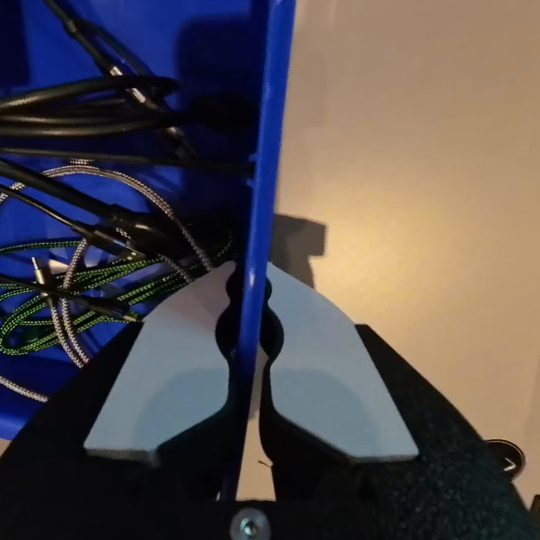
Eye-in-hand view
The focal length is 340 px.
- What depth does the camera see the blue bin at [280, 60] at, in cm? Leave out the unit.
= 7.7
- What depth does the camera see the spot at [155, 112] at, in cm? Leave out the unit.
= 13.4
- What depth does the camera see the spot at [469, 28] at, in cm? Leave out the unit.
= 16.1
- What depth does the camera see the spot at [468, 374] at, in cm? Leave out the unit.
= 19.9
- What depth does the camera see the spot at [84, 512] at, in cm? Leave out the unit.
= 5.0
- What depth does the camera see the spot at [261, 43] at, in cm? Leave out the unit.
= 15.6
